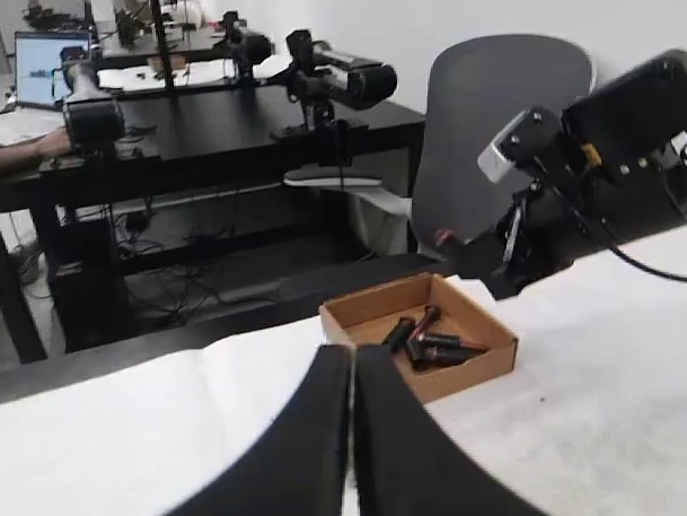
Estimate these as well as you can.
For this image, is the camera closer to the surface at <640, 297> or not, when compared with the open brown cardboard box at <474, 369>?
No.

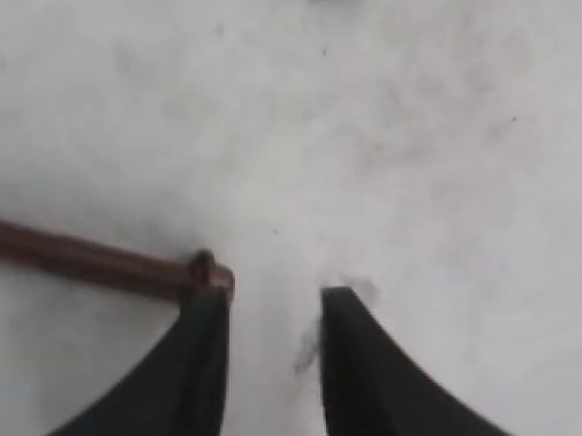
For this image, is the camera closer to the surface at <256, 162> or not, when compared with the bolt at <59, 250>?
No.

